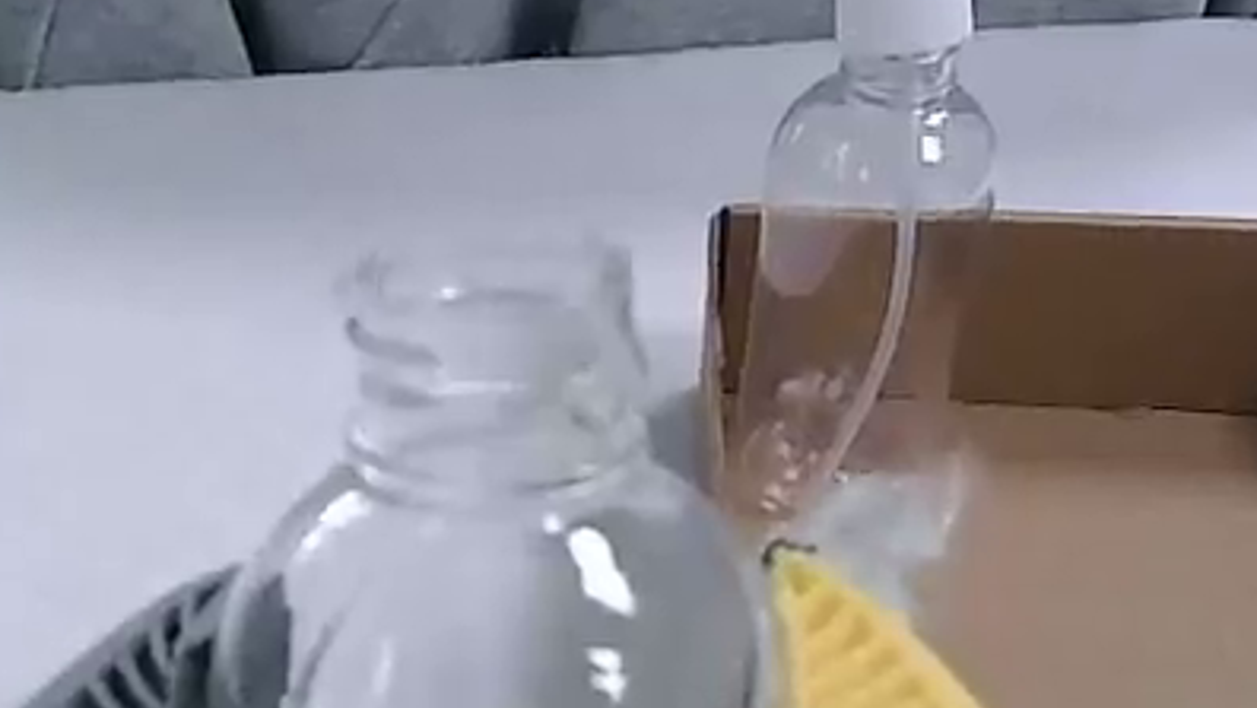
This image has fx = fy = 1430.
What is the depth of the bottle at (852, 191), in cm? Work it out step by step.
True size ≈ 4.1 cm
Edges: (767, 179), (987, 210)
Apparent size = √((987 − 767)² + (210 − 179)²) = 222 px
Depth = focal length × true size / apparent size = 1430 × 4.1 / 222 = 26.4 cm
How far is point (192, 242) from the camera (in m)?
0.400
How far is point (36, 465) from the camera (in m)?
0.337
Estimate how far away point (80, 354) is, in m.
0.366
